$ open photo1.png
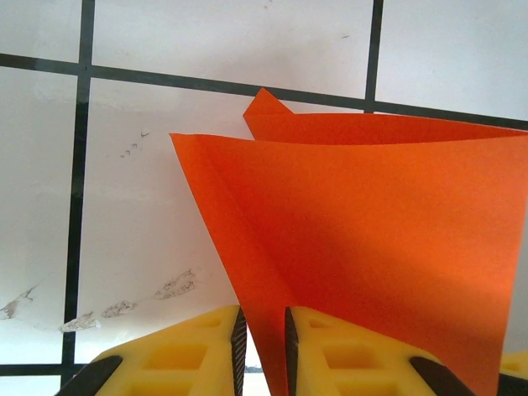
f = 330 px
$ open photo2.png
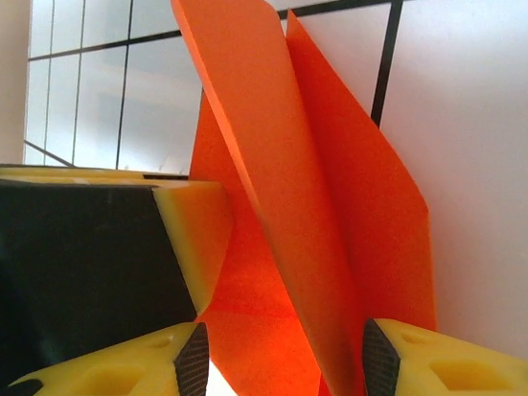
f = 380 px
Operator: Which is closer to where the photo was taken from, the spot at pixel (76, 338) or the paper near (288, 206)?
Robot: spot at pixel (76, 338)
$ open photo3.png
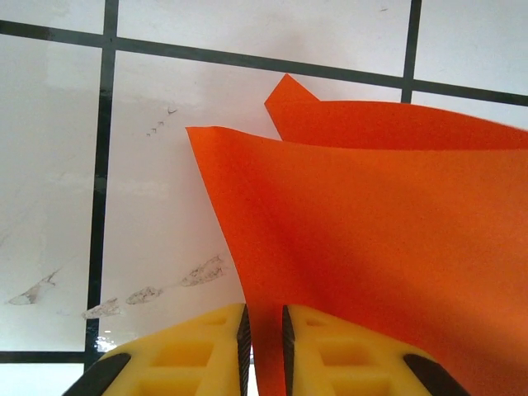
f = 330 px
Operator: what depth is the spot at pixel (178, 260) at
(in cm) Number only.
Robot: 10.7
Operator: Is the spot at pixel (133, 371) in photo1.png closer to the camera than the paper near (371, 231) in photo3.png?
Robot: yes
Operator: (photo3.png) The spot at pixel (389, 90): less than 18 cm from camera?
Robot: yes
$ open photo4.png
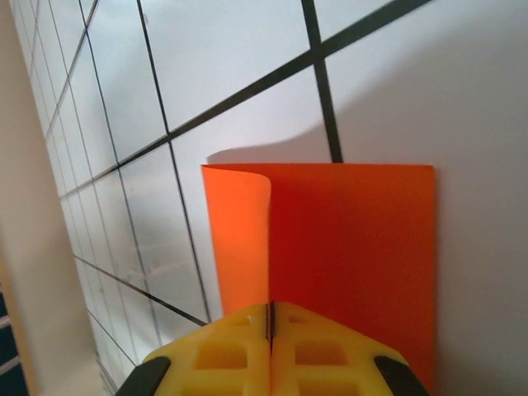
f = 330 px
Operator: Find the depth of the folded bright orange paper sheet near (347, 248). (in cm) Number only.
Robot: 8.4
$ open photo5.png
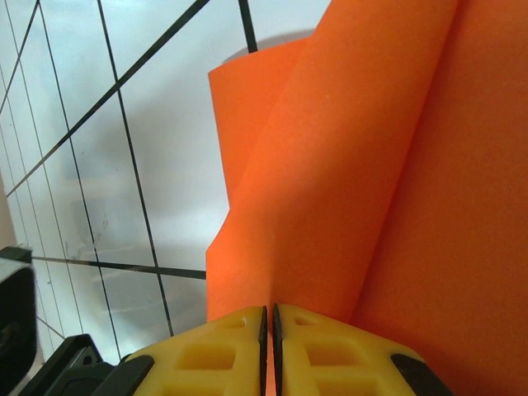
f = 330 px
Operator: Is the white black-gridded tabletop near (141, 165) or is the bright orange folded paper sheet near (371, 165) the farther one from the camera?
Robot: white black-gridded tabletop
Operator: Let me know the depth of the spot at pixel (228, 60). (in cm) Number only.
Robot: 10.8
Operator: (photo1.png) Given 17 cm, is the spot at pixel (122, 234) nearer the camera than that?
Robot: yes
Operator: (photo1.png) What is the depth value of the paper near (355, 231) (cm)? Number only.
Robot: 11.4
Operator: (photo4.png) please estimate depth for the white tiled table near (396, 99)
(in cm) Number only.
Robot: 6.9
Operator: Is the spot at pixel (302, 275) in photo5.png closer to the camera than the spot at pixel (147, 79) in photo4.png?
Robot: yes
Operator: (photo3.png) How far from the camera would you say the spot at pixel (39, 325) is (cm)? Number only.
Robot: 10.2
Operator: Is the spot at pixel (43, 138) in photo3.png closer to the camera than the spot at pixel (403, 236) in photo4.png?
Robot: no
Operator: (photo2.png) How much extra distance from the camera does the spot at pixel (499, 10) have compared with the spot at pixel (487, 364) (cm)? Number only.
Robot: 2.6
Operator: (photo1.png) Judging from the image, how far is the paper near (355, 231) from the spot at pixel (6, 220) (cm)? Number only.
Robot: 11.5
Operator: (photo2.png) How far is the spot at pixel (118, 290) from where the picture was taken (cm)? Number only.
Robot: 8.3
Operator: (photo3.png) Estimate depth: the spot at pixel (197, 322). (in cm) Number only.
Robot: 7.8
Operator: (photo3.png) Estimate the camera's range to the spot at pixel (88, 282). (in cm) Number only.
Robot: 10.3
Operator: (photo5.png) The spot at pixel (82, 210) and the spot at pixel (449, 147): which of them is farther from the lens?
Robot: spot at pixel (82, 210)
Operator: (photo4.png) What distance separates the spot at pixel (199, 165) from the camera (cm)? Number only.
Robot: 14.2
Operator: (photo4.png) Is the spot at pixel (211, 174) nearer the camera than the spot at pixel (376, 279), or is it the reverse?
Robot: spot at pixel (376, 279)
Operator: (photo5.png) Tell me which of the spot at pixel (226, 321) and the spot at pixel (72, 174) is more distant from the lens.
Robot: spot at pixel (72, 174)
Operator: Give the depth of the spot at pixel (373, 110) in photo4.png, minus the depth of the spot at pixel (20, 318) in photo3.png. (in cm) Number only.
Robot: -2.8
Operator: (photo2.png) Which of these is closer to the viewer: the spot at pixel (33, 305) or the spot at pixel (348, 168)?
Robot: spot at pixel (33, 305)
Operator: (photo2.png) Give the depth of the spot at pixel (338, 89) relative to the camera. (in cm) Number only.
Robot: 12.3
